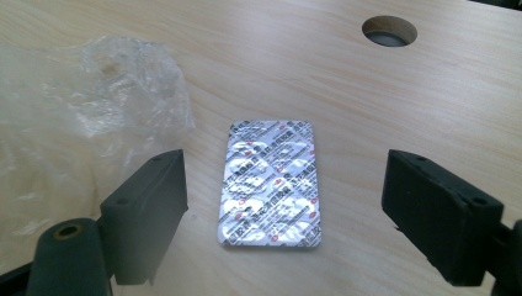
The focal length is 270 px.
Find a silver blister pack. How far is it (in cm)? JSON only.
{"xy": [269, 209], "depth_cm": 15.5}
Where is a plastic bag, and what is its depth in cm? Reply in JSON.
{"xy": [96, 114], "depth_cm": 14.4}
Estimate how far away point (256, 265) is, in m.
0.147
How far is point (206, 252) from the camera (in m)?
0.153
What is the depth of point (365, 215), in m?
0.159
